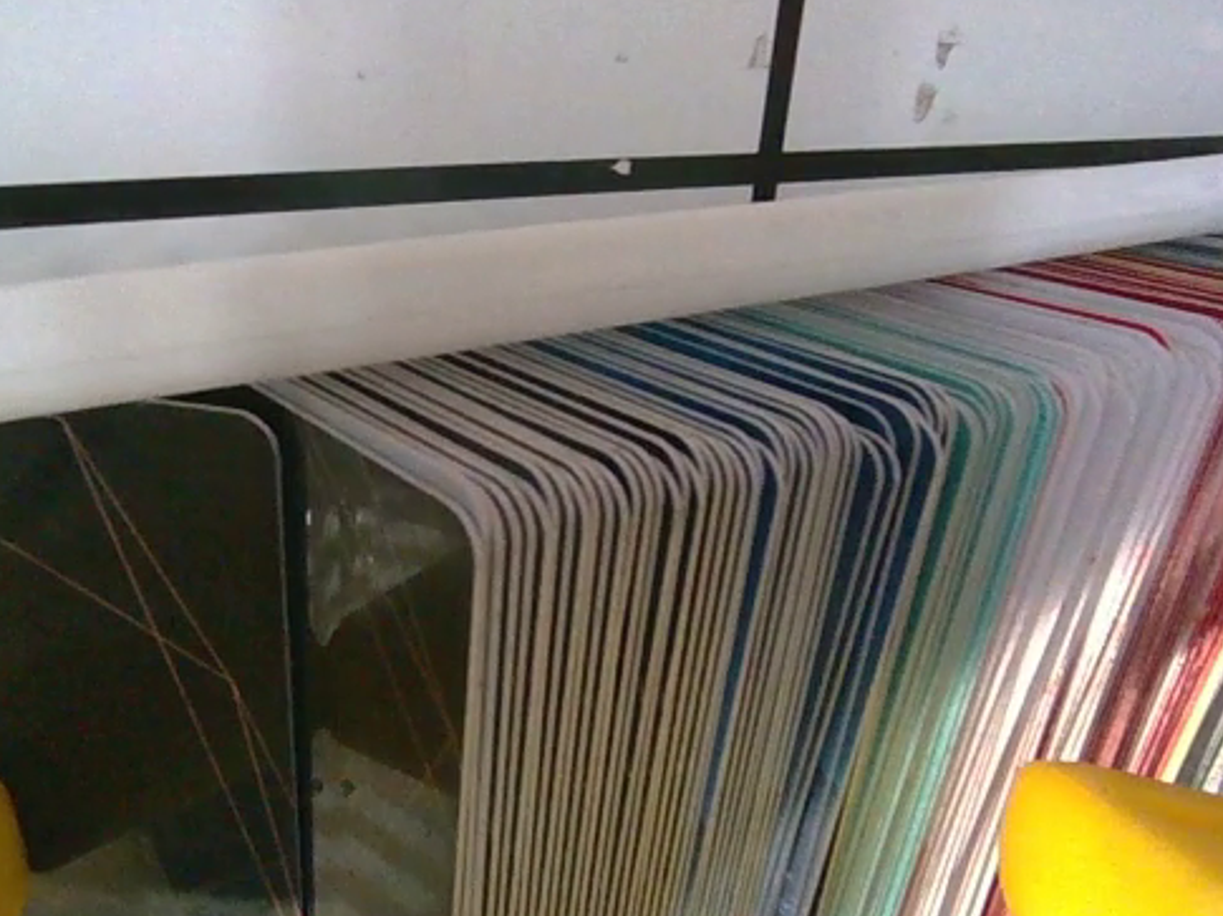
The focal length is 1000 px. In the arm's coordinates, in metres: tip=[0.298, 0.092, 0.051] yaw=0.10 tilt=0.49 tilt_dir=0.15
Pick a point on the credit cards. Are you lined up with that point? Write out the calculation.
Credit cards: at (687, 672)
Where the gripper would land: (503, 822)
Gap right in the picture: about 0.005 m
Gap up in the picture: about 0.028 m
Picture right, in the arm's axes = (cos(yaw), sin(yaw)) = (cos(0.10), sin(0.10)) = (0.995, 0.100)
Picture up, in the arm's axes = (-sin(yaw), cos(yaw)) = (-0.100, 0.995)
Move = gap right * picture right + gap up * picture up = 0.005 * (0.995, 0.100) + 0.028 * (-0.100, 0.995) = (0.002, 0.028) m
Goal = tip + move = (0.298, 0.092) + (0.002, 0.028) = (0.300, 0.120) m
Distance to move = sqrt(0.002^2 + 0.028^2) = 0.028 m
Lined up (within 0.02 m)? 0.028 >= 0.02, so no
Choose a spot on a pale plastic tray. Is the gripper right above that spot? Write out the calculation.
Pale plastic tray: at (432, 291)
Where the gripper would land: (503, 822)
Gap right in the picture: about -0.006 m
Gap up in the picture: about 0.052 m
Picture right, in the arm's axes = (cos(yaw), sin(yaw)) = (cos(0.10), sin(0.10)) = (0.995, 0.100)
Picture up, in the arm's axes = (-sin(yaw), cos(yaw)) = (-0.100, 0.995)
Move = gap right * picture right + gap up * picture up = -0.006 * (0.995, 0.100) + 0.052 * (-0.100, 0.995) = (-0.011, 0.051) m
Goal = tip + move = (0.298, 0.092) + (-0.011, 0.051) = (0.287, 0.143) m
Distance to move = sqrt((-0.011)^2 + 0.051^2) = 0.052 m
Lined up (within 0.02 m)? 0.052 >= 0.02, so no
